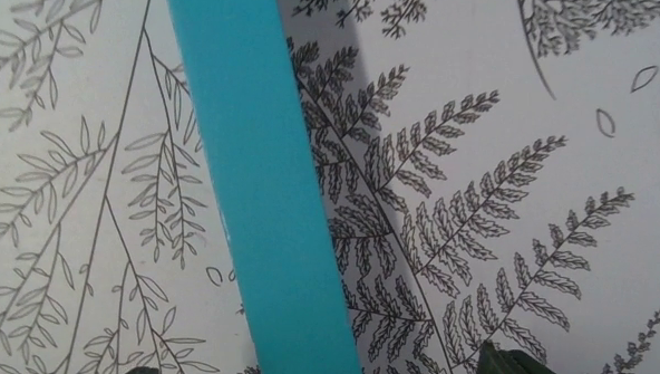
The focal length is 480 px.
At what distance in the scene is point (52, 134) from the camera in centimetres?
11.2

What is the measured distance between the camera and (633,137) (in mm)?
109

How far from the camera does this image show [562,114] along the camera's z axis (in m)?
0.109

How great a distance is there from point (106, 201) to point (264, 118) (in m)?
0.049

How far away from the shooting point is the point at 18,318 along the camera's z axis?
11.5 centimetres

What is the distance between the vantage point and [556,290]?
0.111 metres

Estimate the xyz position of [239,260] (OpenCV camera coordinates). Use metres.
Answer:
(-0.018, 0.015, 0.093)

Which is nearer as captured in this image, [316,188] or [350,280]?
[316,188]

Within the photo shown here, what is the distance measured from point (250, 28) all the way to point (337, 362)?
6.7 cm

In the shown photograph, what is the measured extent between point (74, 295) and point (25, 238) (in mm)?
18

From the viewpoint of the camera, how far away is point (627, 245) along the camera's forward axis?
0.110 m

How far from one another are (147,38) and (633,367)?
0.136 meters

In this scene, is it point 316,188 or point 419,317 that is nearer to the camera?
point 316,188

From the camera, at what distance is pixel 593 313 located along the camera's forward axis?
111 millimetres

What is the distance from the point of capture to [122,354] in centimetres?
11.4

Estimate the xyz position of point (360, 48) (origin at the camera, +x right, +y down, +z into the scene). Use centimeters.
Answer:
(0.7, -3.1, 11.0)

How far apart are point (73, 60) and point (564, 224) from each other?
0.120 metres

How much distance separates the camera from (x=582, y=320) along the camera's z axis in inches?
4.37

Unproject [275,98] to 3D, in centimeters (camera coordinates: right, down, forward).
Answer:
(-1.0, -1.6, 9.1)

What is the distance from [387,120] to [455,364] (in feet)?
0.196
